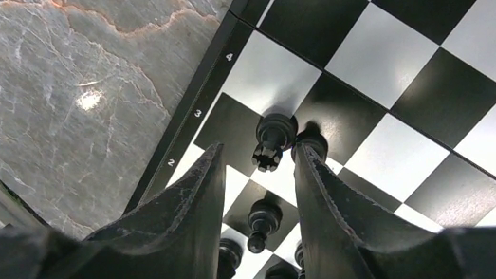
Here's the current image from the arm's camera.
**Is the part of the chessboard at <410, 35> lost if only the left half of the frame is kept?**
yes

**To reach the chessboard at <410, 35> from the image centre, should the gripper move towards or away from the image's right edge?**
towards

